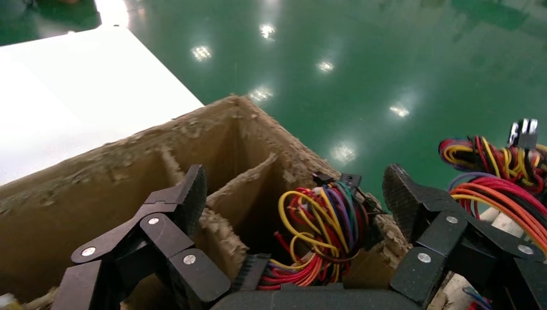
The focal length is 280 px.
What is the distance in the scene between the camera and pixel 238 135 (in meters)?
0.382
